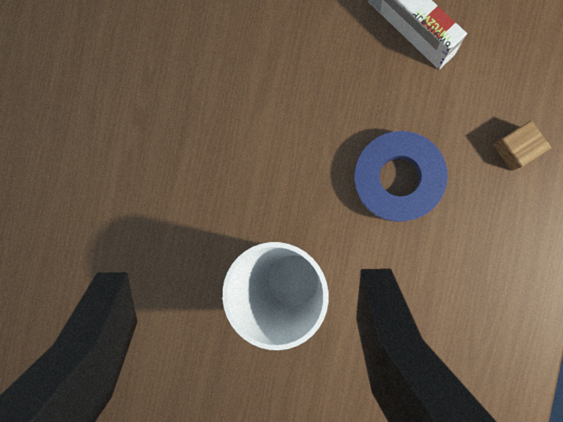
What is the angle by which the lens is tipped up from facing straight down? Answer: about 9 deg
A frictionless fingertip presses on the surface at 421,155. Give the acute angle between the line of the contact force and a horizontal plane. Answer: about 90 deg
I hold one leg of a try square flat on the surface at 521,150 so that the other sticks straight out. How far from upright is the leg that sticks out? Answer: about 0 deg
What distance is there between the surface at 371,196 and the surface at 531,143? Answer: about 0.122 m
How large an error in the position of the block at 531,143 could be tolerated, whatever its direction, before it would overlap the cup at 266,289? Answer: about 0.166 m
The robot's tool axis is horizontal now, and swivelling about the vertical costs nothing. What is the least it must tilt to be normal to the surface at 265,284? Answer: about 7 deg
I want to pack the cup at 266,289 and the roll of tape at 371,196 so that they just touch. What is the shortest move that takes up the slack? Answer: about 0.059 m
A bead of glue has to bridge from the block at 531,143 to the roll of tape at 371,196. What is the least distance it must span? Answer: about 0.042 m
